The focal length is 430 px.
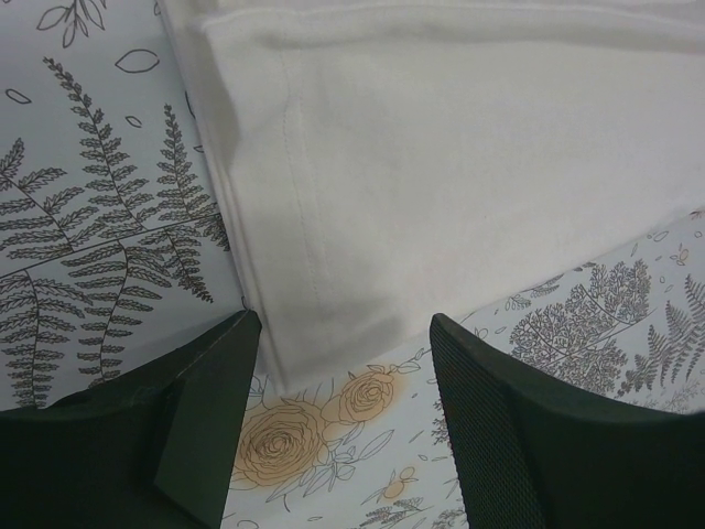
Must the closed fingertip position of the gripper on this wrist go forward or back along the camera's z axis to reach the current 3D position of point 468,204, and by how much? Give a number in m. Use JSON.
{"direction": "forward", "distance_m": 0.023}

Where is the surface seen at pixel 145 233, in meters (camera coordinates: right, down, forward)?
(-0.059, -0.011, 0.128)

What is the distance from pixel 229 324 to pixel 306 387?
0.057m

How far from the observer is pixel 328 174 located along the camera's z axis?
0.469 feet

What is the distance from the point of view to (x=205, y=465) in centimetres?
9.9

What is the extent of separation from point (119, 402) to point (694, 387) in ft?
1.311

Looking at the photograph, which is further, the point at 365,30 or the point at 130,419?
the point at 365,30

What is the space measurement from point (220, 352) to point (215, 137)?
6.1 cm

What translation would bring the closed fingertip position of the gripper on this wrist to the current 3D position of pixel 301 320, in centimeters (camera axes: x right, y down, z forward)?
(-1.4, 0.1, 1.1)

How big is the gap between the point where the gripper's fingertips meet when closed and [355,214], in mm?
38

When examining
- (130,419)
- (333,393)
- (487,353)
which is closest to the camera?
(130,419)

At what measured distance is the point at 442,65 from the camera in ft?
0.477

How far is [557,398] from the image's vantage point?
2.99 inches

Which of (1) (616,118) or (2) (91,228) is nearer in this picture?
(2) (91,228)

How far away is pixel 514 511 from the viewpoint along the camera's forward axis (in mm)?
76

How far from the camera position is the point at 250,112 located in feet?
0.403

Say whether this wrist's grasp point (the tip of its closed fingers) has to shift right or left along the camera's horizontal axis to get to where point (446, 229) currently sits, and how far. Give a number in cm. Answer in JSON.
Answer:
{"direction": "right", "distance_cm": 4.2}

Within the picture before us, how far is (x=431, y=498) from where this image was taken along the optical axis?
9.25 inches

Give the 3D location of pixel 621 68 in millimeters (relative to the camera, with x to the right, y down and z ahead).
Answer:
(117, -84, 180)

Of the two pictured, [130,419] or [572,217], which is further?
[572,217]

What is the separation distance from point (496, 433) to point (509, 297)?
0.129 m

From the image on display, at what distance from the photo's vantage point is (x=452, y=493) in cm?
24.1

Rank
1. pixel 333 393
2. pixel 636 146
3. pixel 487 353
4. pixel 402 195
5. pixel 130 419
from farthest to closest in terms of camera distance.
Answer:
pixel 636 146 > pixel 333 393 > pixel 402 195 > pixel 487 353 > pixel 130 419

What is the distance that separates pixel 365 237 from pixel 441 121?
4.9 centimetres

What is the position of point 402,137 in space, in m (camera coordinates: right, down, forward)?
(0.020, -0.045, 0.150)

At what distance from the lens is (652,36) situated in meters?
0.181

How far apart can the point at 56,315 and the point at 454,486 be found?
21.5 cm
